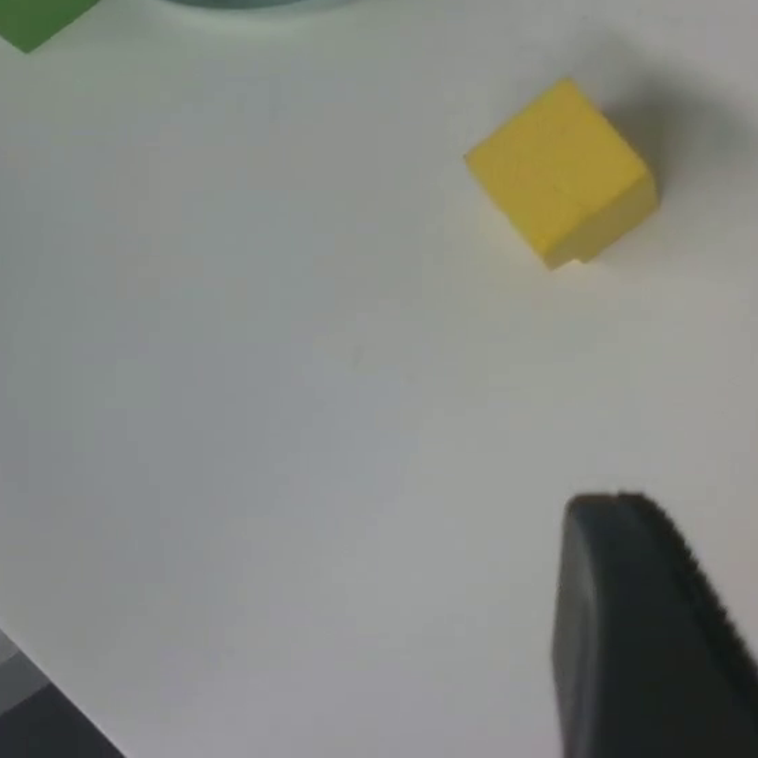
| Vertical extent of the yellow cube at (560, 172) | 3.5cm |
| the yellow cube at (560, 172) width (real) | 3.5cm |
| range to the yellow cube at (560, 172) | 31.8cm |
